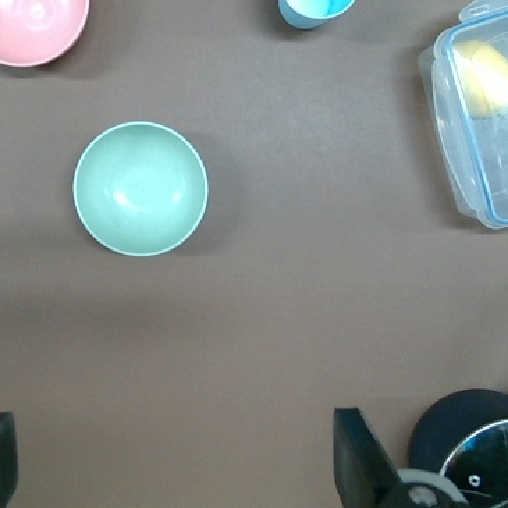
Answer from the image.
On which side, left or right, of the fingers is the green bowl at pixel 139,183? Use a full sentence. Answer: In the photo, the green bowl at pixel 139,183 is found to the left of the gripper.
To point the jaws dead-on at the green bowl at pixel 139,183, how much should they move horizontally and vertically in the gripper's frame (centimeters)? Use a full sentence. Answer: The sideways and vertical offset from the gripper's axis to the green bowl at pixel 139,183 is 6.2 centimeters to the left and 5.2 centimeters up.
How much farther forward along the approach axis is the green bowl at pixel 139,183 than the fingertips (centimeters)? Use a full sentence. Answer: Projected onto the approach axis, the distance from the fingertips to the green bowl at pixel 139,183 comes to 41.5 centimeters.
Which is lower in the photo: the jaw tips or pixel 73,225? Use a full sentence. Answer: In the photo, the jaw tips appear lower than pixel 73,225.
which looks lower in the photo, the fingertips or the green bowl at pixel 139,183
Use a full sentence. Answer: The fingertips are lower in the photo.
